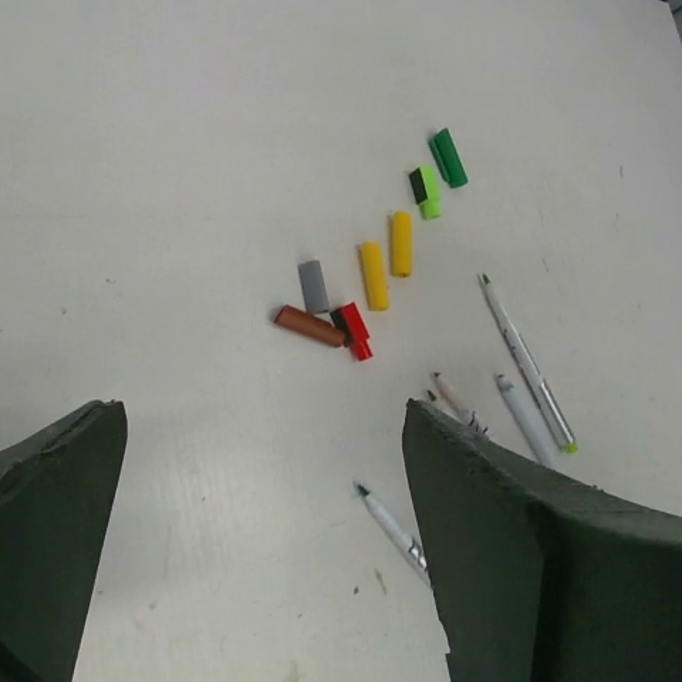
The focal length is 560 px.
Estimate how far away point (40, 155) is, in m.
0.28
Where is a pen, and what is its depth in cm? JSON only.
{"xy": [551, 412], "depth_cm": 37.5}
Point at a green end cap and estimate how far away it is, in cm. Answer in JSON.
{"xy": [451, 166], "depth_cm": 38.4}
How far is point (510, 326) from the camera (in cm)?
37.7
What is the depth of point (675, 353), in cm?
45.6
